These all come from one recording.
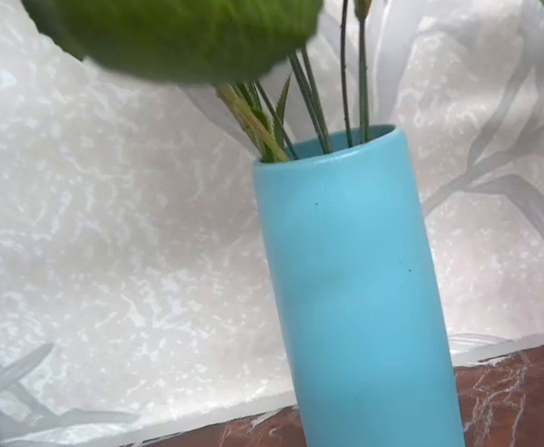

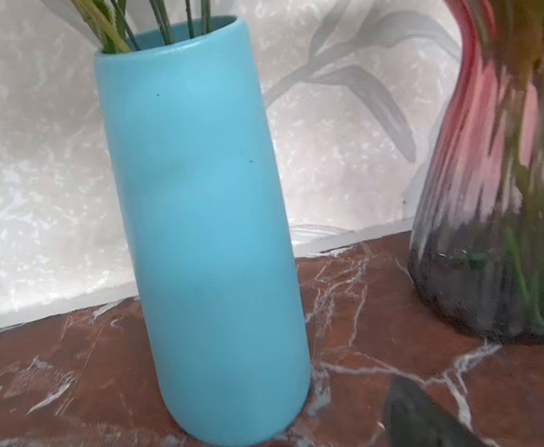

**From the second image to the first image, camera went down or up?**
up

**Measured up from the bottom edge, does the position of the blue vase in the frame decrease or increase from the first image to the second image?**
increase

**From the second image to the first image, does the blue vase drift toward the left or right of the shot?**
right

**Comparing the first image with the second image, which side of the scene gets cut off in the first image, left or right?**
right

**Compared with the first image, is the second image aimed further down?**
yes

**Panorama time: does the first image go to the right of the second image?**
no

